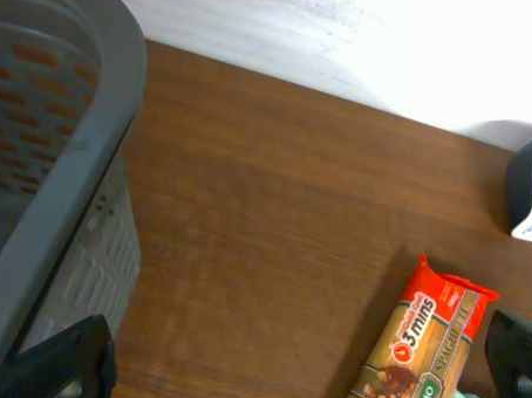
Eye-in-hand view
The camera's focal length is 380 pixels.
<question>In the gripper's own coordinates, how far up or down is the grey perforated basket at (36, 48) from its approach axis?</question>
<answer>up 2.2 inches</answer>
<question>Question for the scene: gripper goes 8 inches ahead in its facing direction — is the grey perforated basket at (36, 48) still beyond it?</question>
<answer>nope</answer>
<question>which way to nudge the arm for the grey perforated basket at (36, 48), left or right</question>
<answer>left</answer>
